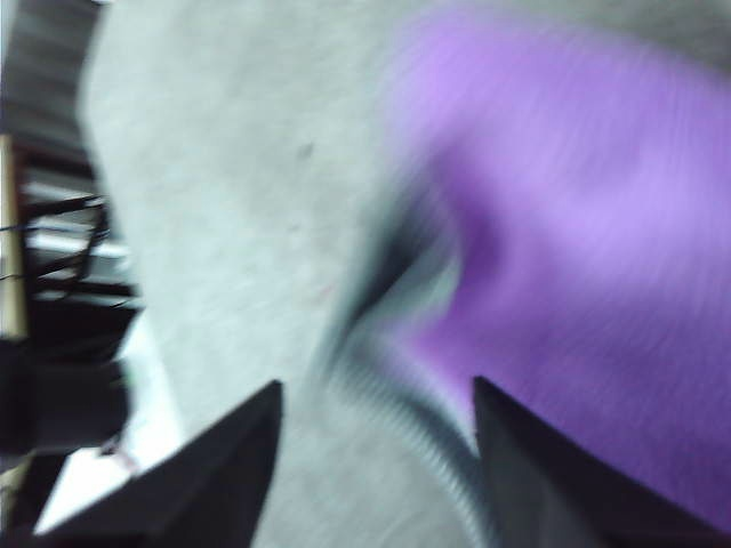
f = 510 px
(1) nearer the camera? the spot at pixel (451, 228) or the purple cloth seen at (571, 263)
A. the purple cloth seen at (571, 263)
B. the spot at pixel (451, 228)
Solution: A
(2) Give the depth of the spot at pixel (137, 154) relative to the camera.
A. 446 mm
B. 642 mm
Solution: A
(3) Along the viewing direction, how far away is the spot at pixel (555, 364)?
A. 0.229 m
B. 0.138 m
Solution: B
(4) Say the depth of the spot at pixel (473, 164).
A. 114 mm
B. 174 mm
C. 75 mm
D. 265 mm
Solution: B
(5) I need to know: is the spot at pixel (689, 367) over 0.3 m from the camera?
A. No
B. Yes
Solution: A
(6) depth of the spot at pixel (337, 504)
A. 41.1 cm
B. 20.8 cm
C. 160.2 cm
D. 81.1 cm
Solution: B
